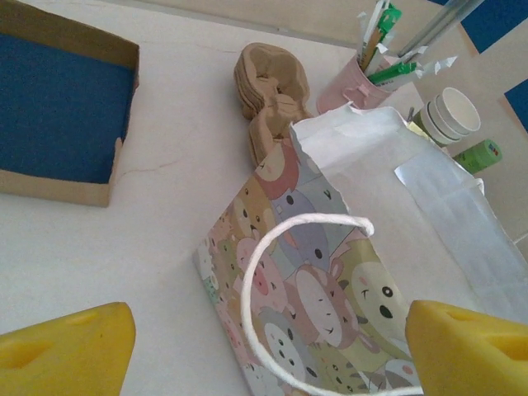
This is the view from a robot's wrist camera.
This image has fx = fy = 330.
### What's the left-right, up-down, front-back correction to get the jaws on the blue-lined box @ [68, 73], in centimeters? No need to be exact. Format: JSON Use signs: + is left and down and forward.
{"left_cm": 25, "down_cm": -4, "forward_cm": 36}

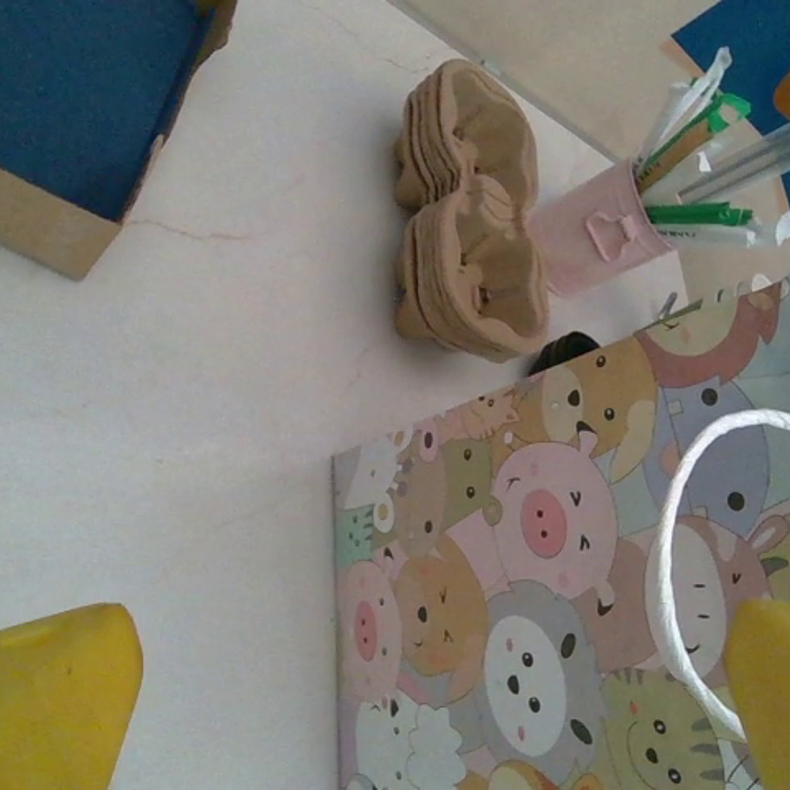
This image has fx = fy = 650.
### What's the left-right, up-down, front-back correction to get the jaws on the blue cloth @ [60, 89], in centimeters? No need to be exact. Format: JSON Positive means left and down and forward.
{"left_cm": 19, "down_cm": -7, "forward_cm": 29}

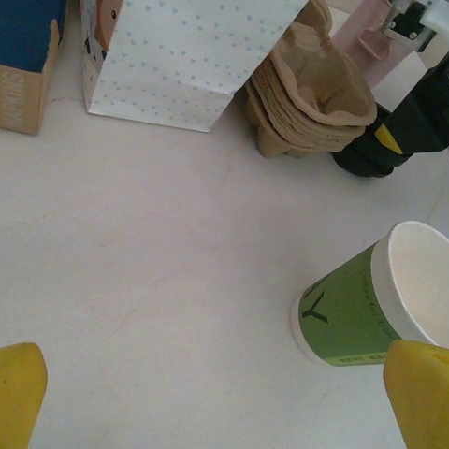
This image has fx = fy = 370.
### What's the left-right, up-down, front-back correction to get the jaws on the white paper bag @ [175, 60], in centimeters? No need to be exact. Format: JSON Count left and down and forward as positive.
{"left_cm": 3, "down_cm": -6, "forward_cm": 22}

